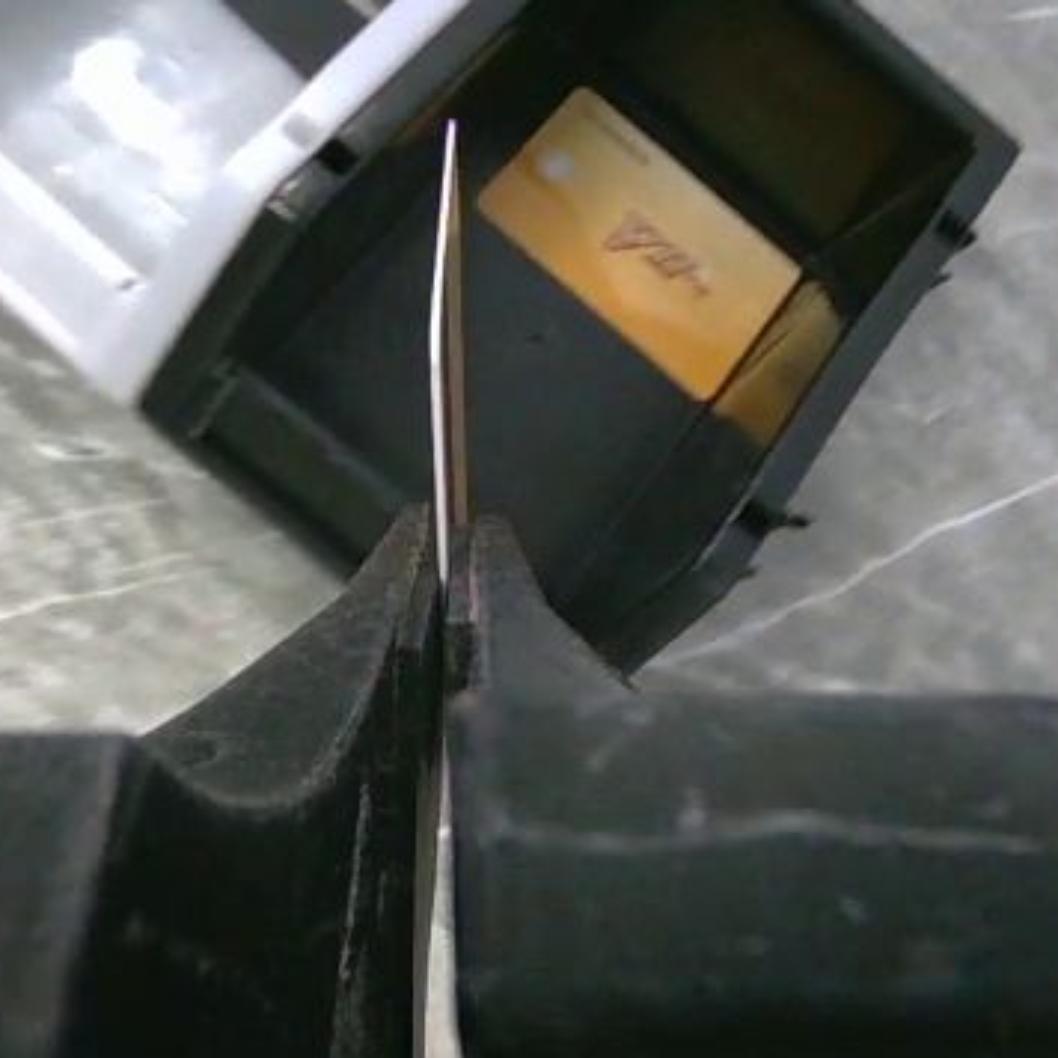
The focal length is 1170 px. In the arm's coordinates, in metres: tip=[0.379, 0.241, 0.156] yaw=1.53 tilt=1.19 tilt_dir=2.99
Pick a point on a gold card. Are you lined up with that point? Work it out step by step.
Gold card: pixel (652, 245)
Spot straight below the gripper: (328, 631)
Error right in the image ≈ 0.087 m
Error up in the image ≈ 0.111 m
Image right, in the arm's axes = (cos(yaw), sin(yaw)) = (cos(1.53), sin(1.53)) = (0.041, 0.999)
Image up, in the arm's axes = (-sin(yaw), cos(yaw)) = (-0.999, 0.041)
Move = error right × image right + error up × image up = 0.087 × (0.041, 0.999) + 0.111 × (-0.999, 0.041) = (-0.107, 0.091) m
Goal = tip + move = (0.379, 0.241) + (-0.107, 0.091) = (0.272, 0.332) m
Length of the move = √((-0.107)² + 0.091²) = 0.140 m
Lined up (within 0.02 m)? 0.140 ≥ 0.02, so no
